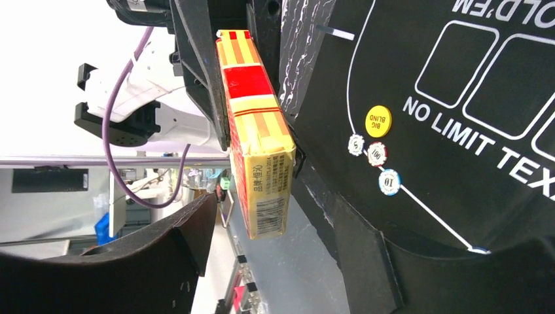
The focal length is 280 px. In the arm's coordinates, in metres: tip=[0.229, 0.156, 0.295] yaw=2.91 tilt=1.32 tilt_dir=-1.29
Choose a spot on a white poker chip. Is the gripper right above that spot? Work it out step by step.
White poker chip: at (390, 178)
Spot straight below the gripper: (527, 193)
Gap right in the image ≈ -0.166 m
Gap up in the image ≈ 0.026 m
Image right, in the arm's axes = (cos(yaw), sin(yaw)) = (cos(2.91), sin(2.91)) = (-0.973, 0.230)
Image up, in the arm's axes = (-sin(yaw), cos(yaw)) = (-0.230, -0.973)
Move = gap right · image right + gap up · image up = -0.166 · (-0.973, 0.230) + 0.026 · (-0.230, -0.973) = (0.156, -0.063) m
New position = tip + move = (0.229, 0.156) + (0.156, -0.063) = (0.385, 0.093) m
Distance to move = √(0.156² + (-0.063)²) = 0.168 m
Lined up (within 0.02 m)? 0.168 ≥ 0.02, so no
